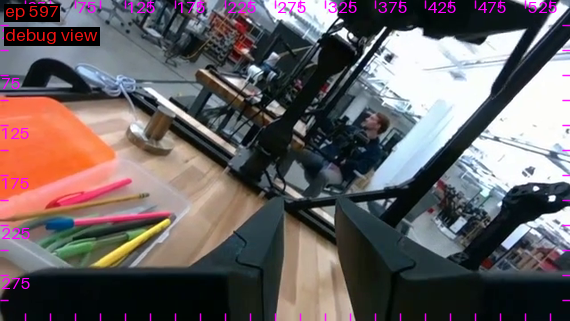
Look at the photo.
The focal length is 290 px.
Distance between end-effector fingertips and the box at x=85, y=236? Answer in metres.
about 0.313 m
